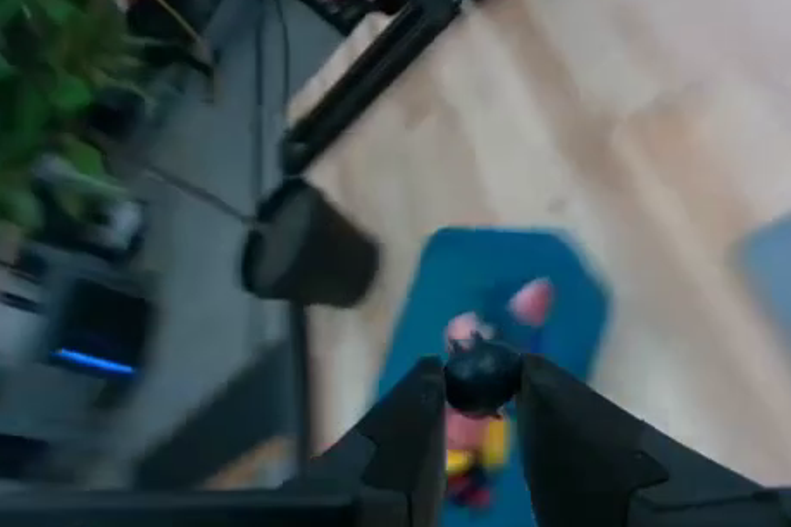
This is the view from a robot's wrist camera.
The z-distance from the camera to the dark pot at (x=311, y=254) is 49.4 cm.
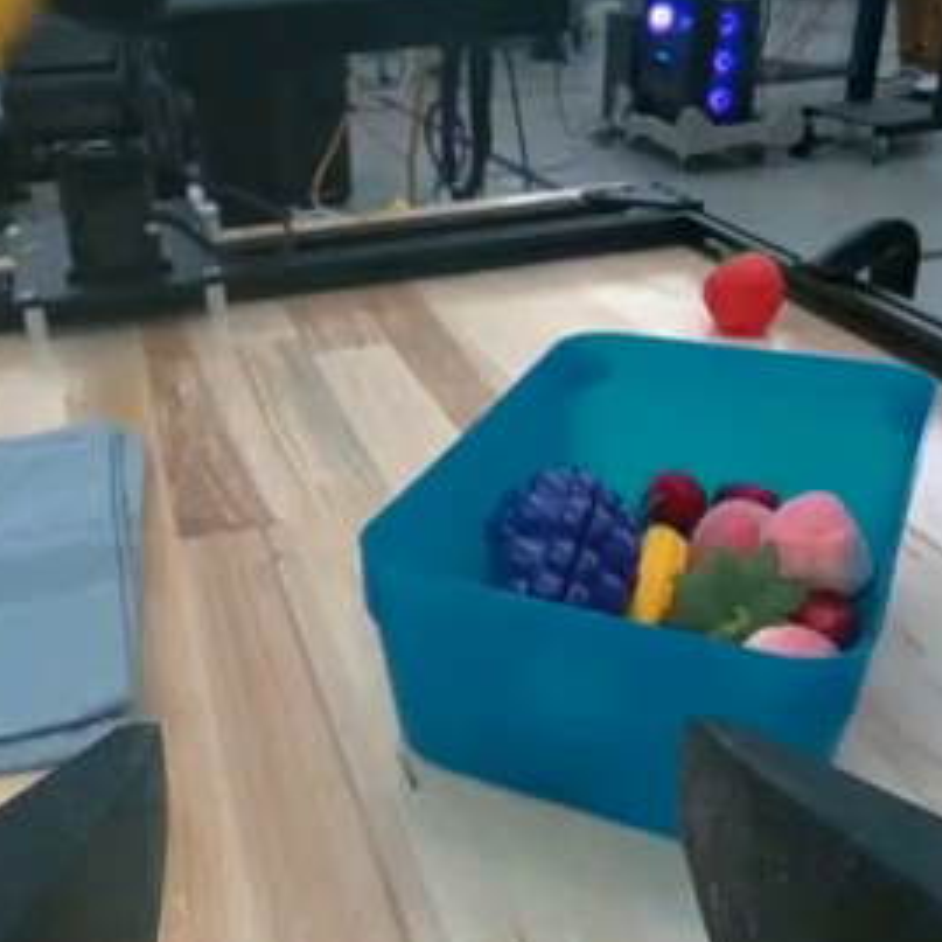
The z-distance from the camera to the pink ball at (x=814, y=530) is 33.8 cm.
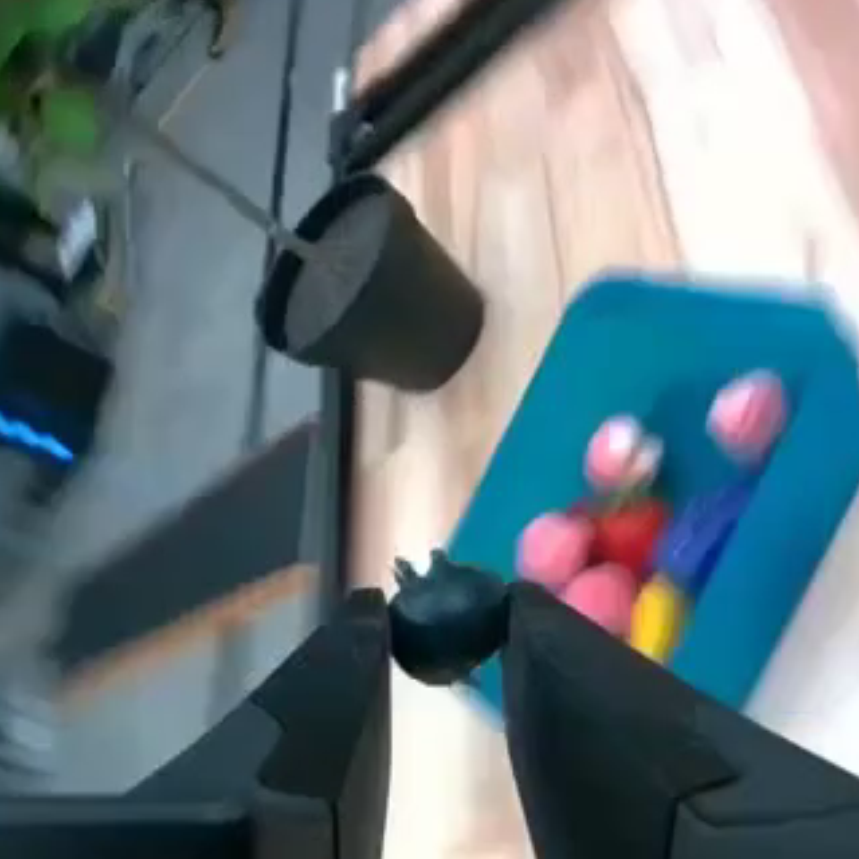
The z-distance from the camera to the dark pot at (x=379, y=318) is 49.0 cm.
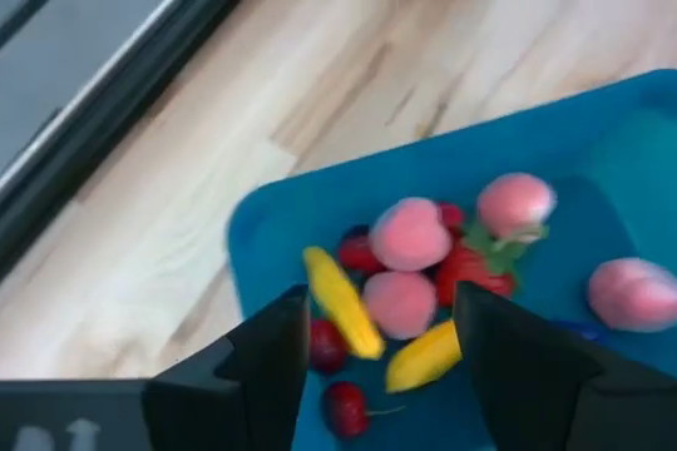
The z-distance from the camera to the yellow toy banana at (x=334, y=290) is 17.2 cm.
